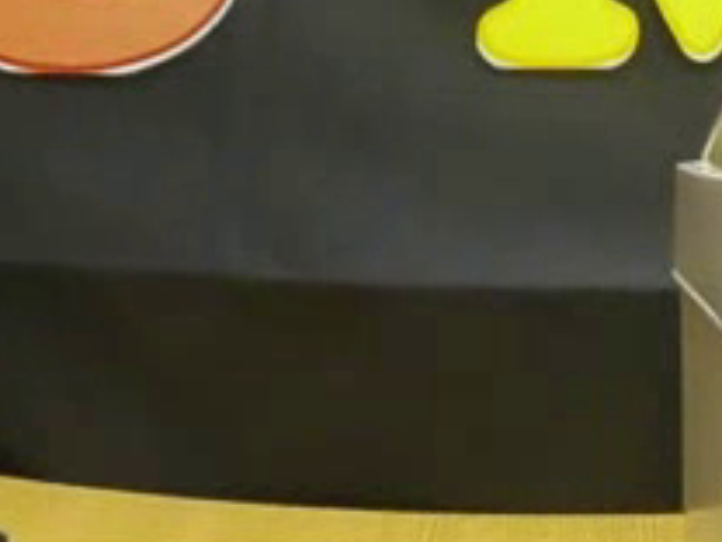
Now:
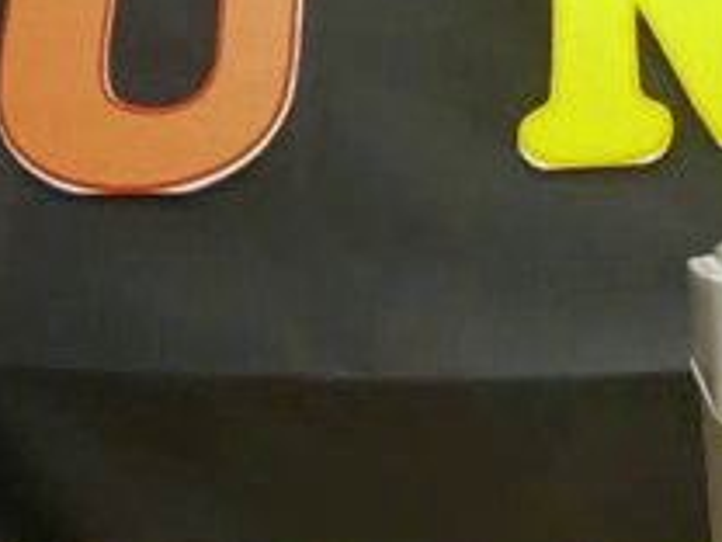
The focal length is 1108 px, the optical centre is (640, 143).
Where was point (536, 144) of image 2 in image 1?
[494, 41]
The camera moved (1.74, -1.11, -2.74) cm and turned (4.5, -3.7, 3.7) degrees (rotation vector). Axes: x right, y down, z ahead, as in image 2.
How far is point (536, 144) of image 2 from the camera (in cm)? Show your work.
Match in image 1: (494, 41)
Lens distortion: too large to triangulate
Depth ≈ 76.6 cm
